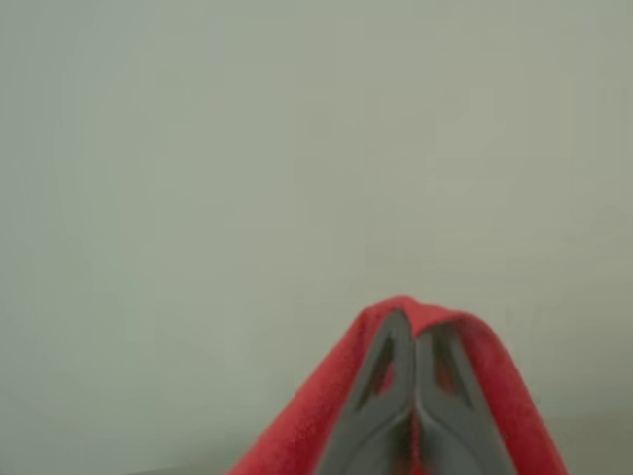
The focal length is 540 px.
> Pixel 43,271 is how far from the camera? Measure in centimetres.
73 centimetres.
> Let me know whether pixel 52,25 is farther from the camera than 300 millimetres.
Yep.
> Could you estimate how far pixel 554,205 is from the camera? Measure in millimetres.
483 millimetres.
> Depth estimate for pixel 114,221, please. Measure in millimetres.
664 millimetres.
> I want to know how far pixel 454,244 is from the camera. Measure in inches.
21 inches.
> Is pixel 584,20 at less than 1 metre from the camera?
Yep.
